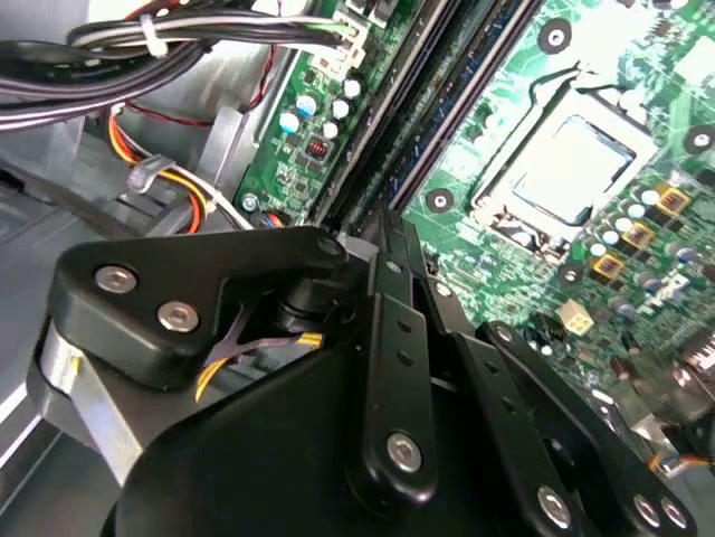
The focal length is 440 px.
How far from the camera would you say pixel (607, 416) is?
around 9.7 inches
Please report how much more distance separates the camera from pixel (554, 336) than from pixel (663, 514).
around 5.4 inches
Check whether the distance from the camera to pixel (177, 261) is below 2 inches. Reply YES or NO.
NO
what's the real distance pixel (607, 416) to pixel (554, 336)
around 2.8 inches
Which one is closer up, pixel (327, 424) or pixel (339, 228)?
pixel (327, 424)
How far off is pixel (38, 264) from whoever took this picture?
around 4.9 inches
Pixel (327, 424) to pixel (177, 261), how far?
around 1.7 inches
